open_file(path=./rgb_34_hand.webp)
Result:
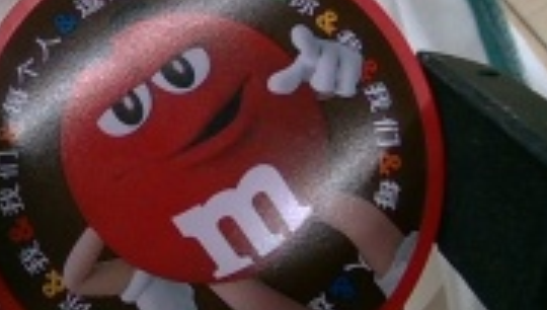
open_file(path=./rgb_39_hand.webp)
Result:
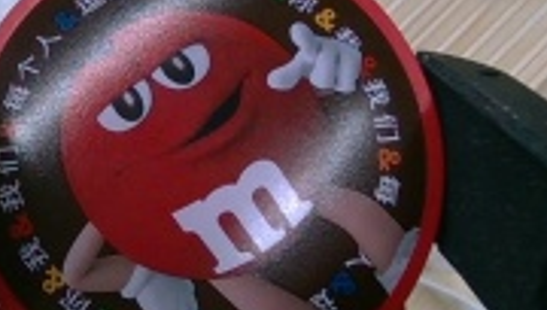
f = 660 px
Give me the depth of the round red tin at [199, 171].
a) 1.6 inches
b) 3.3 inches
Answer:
b) 3.3 inches
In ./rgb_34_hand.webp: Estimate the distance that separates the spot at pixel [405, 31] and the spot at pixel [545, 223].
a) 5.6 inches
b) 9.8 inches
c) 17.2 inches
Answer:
a) 5.6 inches
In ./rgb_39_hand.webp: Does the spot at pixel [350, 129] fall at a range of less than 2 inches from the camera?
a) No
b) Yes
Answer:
a) No
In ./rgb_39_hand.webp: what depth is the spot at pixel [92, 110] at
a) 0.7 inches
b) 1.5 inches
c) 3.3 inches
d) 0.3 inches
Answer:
c) 3.3 inches
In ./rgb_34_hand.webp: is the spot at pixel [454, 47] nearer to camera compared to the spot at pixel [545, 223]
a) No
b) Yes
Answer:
a) No
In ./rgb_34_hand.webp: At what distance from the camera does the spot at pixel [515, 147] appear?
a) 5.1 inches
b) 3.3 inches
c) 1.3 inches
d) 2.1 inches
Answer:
b) 3.3 inches
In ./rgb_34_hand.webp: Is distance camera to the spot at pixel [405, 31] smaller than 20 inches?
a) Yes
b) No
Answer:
a) Yes
